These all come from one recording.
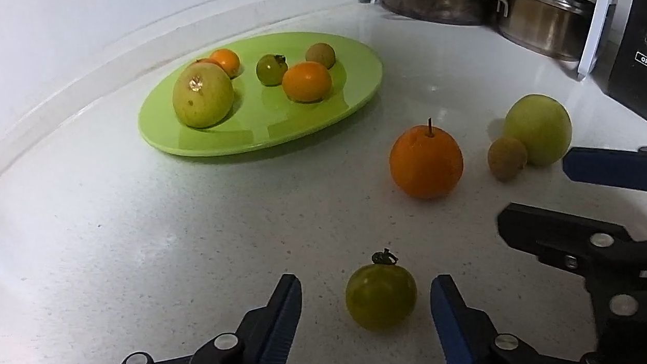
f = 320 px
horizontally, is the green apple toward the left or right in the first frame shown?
Right.
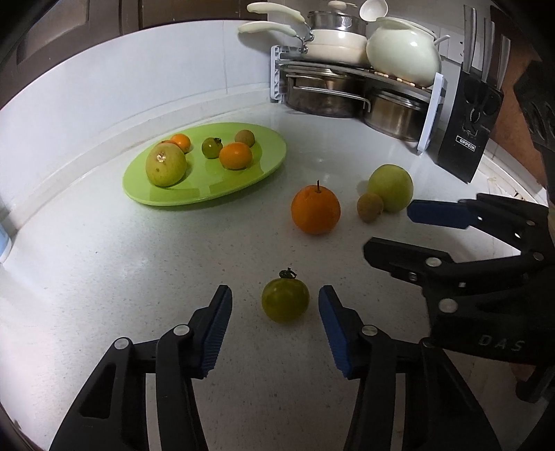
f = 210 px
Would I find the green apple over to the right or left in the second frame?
Right.
